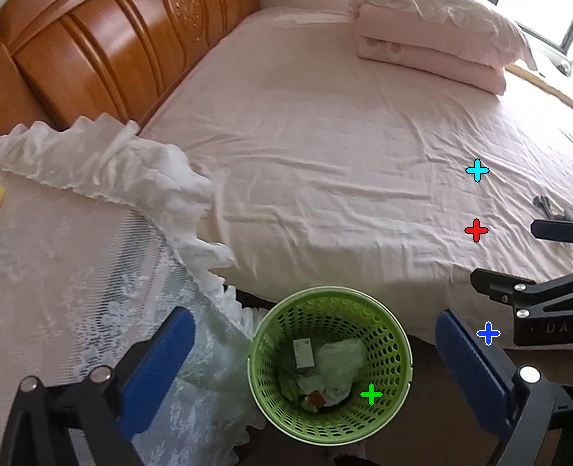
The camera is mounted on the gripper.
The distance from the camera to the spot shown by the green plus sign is 20.2 in.
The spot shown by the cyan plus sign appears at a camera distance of 26.6 in.
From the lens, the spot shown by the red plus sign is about 22.7 in away.
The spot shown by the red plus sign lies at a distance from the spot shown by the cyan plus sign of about 8.3 in.
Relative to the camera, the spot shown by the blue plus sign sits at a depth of 21.8 in.
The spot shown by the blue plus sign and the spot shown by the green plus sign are 12.6 in apart.
